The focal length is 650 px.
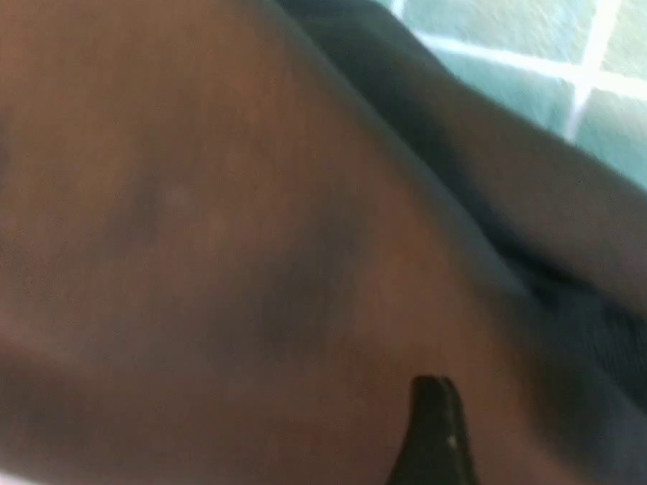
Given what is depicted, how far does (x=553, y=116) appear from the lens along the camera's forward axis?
160 millimetres

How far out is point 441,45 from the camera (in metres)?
0.16

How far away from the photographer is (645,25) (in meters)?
0.15

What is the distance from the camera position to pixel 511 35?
0.513 feet

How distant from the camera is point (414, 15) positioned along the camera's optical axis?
15.9 centimetres

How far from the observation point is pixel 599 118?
0.518 ft

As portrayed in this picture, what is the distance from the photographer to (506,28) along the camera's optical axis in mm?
156

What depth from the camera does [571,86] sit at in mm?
157

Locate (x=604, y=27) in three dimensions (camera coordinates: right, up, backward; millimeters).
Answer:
(66, 51, -152)

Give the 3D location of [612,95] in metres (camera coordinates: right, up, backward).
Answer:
(0.070, 0.036, -0.156)

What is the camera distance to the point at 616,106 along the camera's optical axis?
15.6 centimetres
